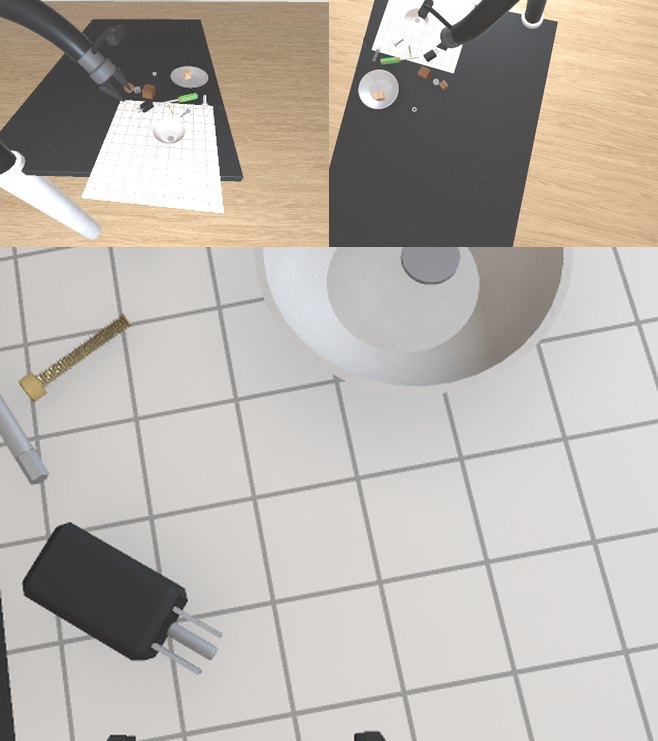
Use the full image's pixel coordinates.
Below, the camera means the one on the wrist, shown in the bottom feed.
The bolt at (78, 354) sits 277 mm from the camera.
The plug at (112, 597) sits 240 mm from the camera.
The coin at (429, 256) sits 289 mm from the camera.
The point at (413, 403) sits 284 mm from the camera.
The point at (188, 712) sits 260 mm from the camera.
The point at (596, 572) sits 273 mm from the camera.
